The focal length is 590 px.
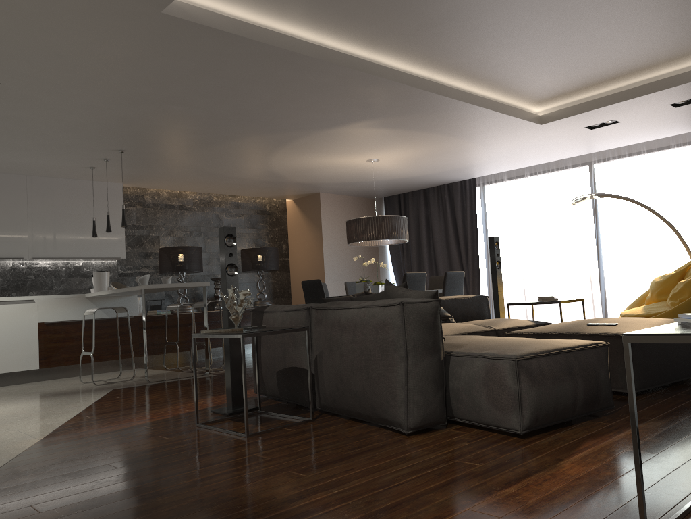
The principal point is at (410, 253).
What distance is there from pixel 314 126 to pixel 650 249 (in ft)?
16.1

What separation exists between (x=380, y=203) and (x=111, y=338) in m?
5.09

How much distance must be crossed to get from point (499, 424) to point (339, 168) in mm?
5771

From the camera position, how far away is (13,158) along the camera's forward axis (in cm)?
652

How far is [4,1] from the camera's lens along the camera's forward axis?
10.9 feet

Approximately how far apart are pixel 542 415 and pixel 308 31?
125 inches

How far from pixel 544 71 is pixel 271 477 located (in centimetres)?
441

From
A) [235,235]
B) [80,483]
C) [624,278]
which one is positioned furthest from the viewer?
[624,278]

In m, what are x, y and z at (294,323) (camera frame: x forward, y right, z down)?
(4.02, -0.79, 0.47)

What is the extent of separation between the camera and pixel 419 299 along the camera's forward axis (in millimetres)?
3150

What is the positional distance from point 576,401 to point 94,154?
19.5ft

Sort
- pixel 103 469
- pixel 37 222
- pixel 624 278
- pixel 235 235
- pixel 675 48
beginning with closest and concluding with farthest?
1. pixel 103 469
2. pixel 235 235
3. pixel 675 48
4. pixel 37 222
5. pixel 624 278

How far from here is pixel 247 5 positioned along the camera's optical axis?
3.93 m

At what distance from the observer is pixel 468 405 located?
9.96ft

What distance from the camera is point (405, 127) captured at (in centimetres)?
635

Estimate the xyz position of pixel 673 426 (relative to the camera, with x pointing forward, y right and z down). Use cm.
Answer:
(284, 125, 82)

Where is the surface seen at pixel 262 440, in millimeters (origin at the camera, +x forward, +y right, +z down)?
(3116, -781, 982)

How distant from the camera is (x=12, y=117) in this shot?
523cm

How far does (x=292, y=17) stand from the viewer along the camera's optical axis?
4.15 m

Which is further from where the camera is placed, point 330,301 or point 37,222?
point 37,222

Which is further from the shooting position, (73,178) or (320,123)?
(73,178)

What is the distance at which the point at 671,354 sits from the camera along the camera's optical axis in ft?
12.5

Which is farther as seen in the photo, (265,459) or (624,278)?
(624,278)
